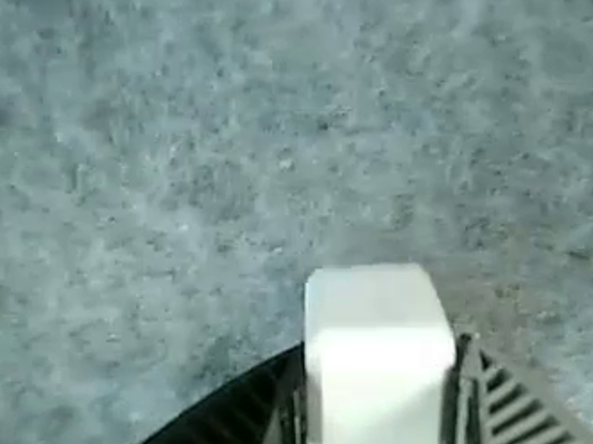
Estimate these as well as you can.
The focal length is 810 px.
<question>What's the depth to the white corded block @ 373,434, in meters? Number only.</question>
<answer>0.123</answer>
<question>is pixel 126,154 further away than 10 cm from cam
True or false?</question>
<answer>true</answer>
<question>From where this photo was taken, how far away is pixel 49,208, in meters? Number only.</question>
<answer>0.132</answer>
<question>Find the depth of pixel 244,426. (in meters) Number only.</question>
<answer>0.110</answer>
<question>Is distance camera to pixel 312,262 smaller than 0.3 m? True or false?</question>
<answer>true</answer>
